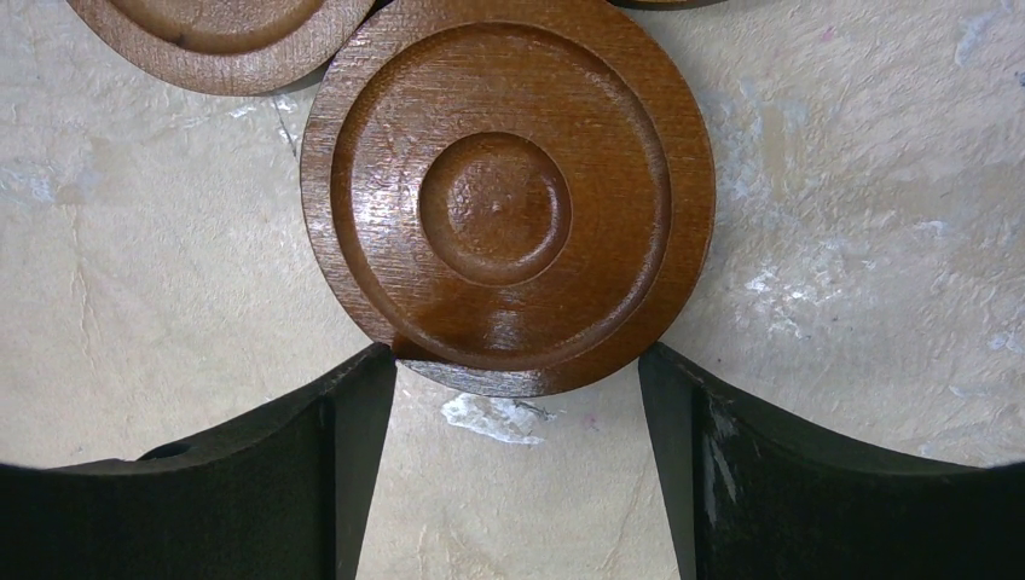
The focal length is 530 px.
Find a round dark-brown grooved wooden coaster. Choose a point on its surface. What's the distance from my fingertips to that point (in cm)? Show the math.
Where the fingertips would meet: pixel (516, 352), depth ≈ 15.0 cm
Round dark-brown grooved wooden coaster: pixel (510, 180), depth ≈ 13.8 cm
Ahead = object depth - fingertip depth = 13.8 - 15.0 = -1.2 cm
Right of the fingertips ≈ -0.1 cm
Down from the fingertips ≈ -4.6 cm
Total distance = √(ahead² + right² + down²) = √((-1.2)² + (-0.1)² + (-4.6)²) = 4.8 cm
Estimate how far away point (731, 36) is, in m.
0.122
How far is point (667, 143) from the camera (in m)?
0.122
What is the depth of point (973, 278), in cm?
12.9
